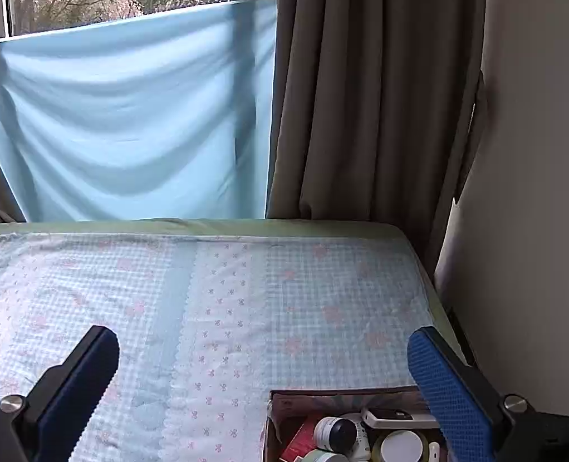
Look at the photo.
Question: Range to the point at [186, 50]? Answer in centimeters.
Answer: The camera is separated from the point at [186, 50] by 91.1 centimeters.

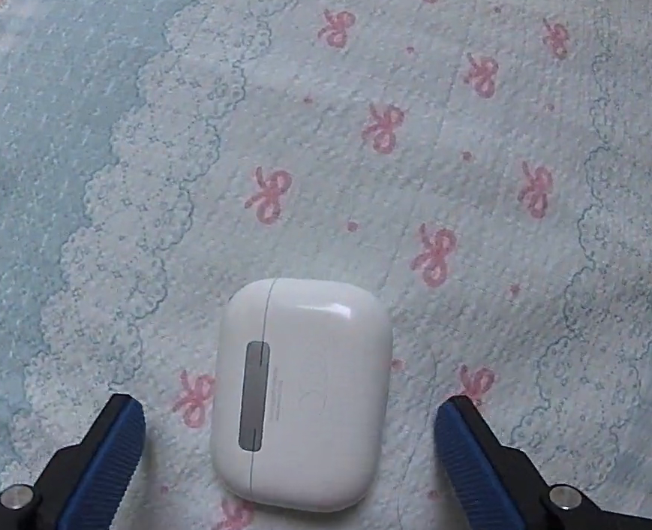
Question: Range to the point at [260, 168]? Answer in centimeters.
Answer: The camera is separated from the point at [260, 168] by 12.8 centimeters.

